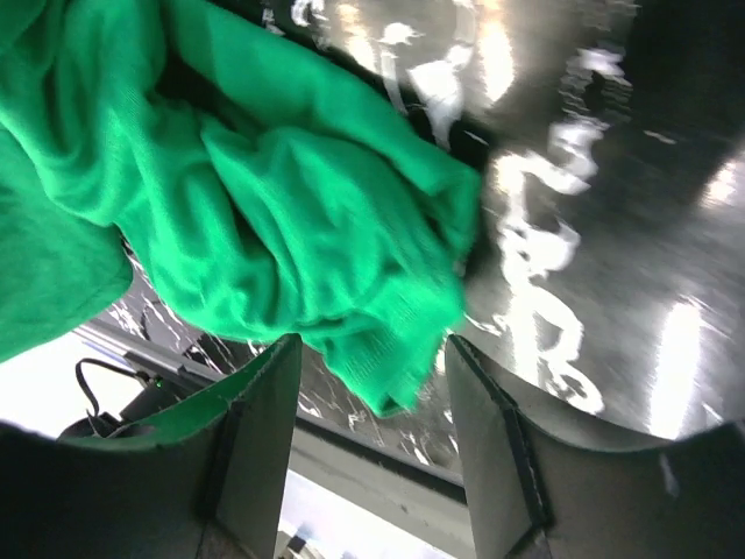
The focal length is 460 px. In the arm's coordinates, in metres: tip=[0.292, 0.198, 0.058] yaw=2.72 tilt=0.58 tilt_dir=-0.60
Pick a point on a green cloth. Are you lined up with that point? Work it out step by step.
Green cloth: pixel (283, 206)
Where the gripper would land: (417, 288)
Offset right in the picture ≈ -0.045 m
Offset up in the picture ≈ 0.029 m
Picture right, in the arm's axes = (cos(yaw), sin(yaw)) = (cos(2.72), sin(2.72)) = (-0.912, 0.409)
Picture up, in the arm's axes = (-sin(yaw), cos(yaw)) = (-0.409, -0.912)
Move = offset right × picture right + offset up × picture up = -0.045 × (-0.912, 0.409) + 0.029 × (-0.409, -0.912) = (0.029, -0.045) m
Target = tip + move = (0.292, 0.198) + (0.029, -0.045) = (0.321, 0.153) m
Distance to move = √(0.029² + (-0.045)²) = 0.054 m
Lined up (within 0.02 m)? 0.054 ≥ 0.02, so no
